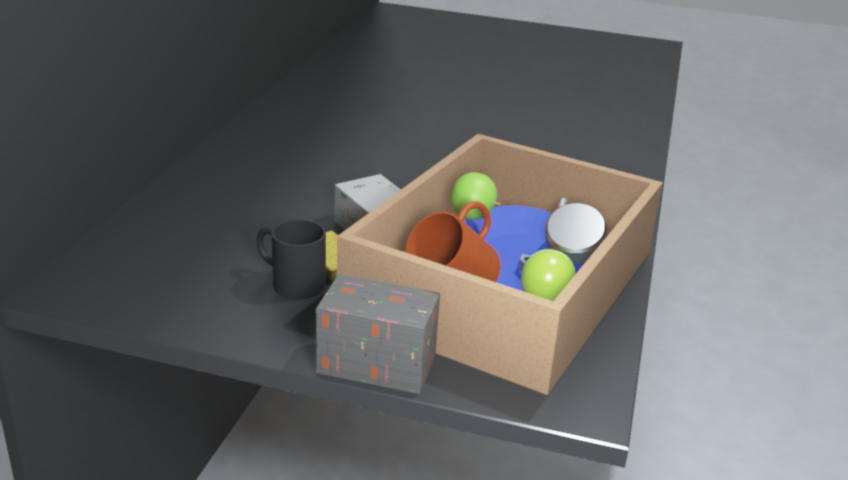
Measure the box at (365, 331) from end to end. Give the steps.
Actual size ≈ 14.4 cm
Edges: (316, 322), (435, 344)
Size in pixels = sqrt((435 - 316)^2 + (344 - 322)^2) = 121 px
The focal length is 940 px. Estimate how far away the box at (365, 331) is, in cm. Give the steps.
Depth = focal length * actual size / size in pixels = 940 * 14.4 / 121 = 111.9 cm
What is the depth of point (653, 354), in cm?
240.9
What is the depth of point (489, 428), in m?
1.082
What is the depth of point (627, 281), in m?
1.344
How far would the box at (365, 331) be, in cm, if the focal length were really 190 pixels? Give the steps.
Depth = focal length * actual size / size in pixels = 190 * 14.4 / 121 = 22.6 cm
